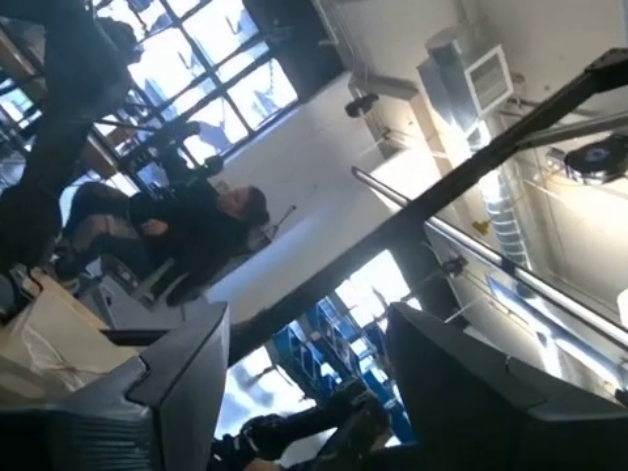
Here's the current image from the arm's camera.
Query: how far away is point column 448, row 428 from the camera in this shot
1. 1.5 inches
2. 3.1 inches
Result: 2
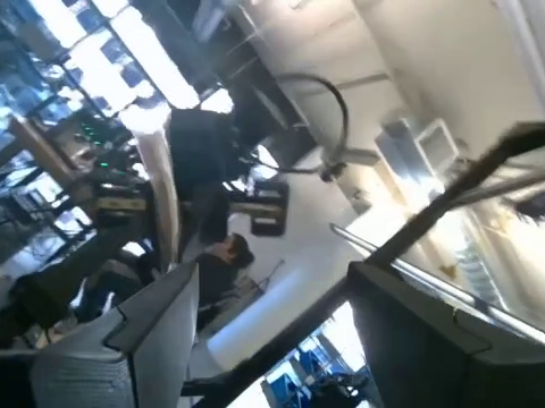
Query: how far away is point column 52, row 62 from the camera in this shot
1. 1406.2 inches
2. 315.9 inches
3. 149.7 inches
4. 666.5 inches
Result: 3
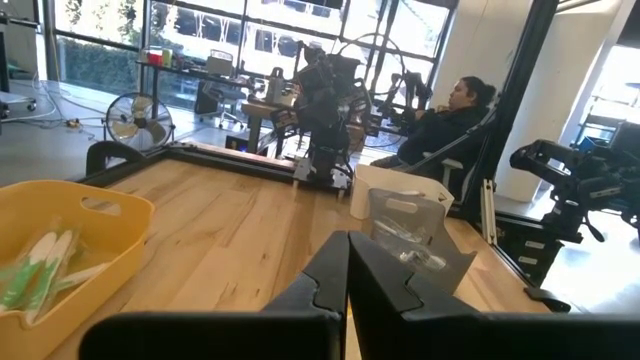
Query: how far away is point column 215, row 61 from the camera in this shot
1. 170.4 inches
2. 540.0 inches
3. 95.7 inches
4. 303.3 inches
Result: 1
